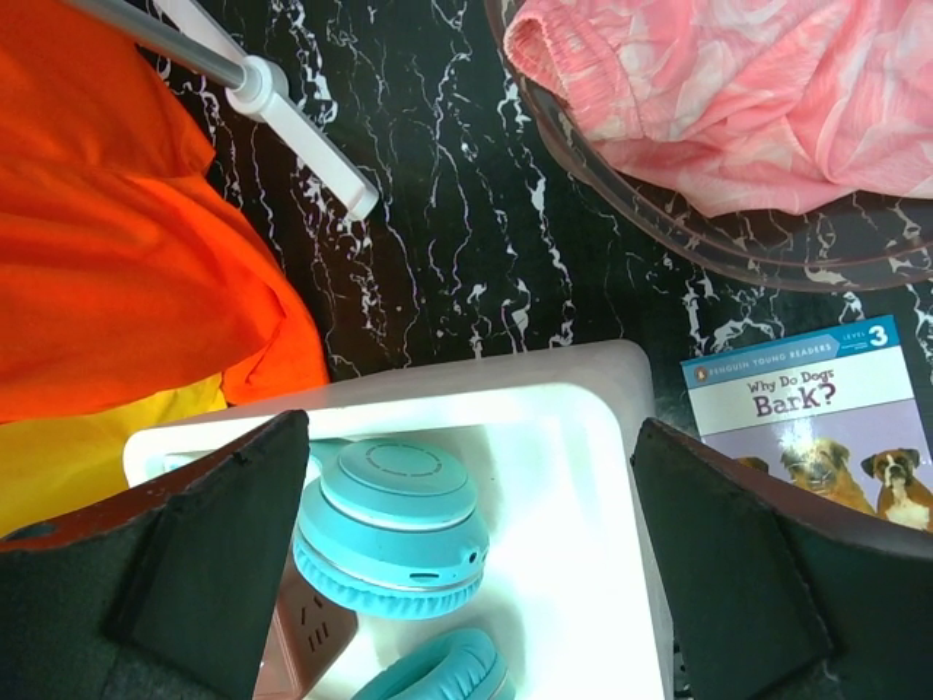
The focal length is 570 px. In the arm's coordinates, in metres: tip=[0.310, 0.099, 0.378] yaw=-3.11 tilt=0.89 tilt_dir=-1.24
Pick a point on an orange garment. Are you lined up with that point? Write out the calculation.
Orange garment: pixel (140, 285)
Where the gripper would land if lowered straight down: (543, 396)
Gap right in the picture ≈ -0.374 m
Gap up in the picture ≈ 0.072 m
Picture right, in the arm's axes = (cos(yaw), sin(yaw)) = (cos(-3.11), sin(-3.11)) = (-1.000, -0.032)
Picture up, in the arm's axes = (-sin(yaw), cos(yaw)) = (0.032, -1.000)
Move = gap right * picture right + gap up * picture up = -0.374 * (-1.000, -0.032) + 0.072 * (0.032, -1.000) = (0.376, -0.060) m
Goal = tip + move = (0.310, 0.099) + (0.376, -0.060) = (0.686, 0.039) m
Length of the move = sqrt(0.376^2 + (-0.060)^2) = 0.381 m
Lined up (within 0.02 m)? 0.381 >= 0.02, so no
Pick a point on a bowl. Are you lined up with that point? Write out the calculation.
Bowl: pixel (863, 241)
Where the gripper would land if lowered straight down: (543, 396)
Gap right in the picture ≈ 0.185 m
Gap up in the picture ≈ 0.093 m
Picture right, in the arm's axes = (cos(yaw), sin(yaw)) = (cos(-3.11), sin(-3.11)) = (-1.000, -0.032)
Picture up, in the arm's axes = (-sin(yaw), cos(yaw)) = (0.032, -1.000)
Move = gap right * picture right + gap up * picture up = 0.185 * (-1.000, -0.032) + 0.093 * (0.032, -1.000) = (-0.182, -0.099) m
Goal = tip + move = (0.310, 0.099) + (-0.182, -0.099) = (0.128, 0.000) m
Length of the move = sqrt((-0.182)^2 + (-0.099)^2) = 0.207 m
Lined up (within 0.02 m)? 0.207 >= 0.02, so no
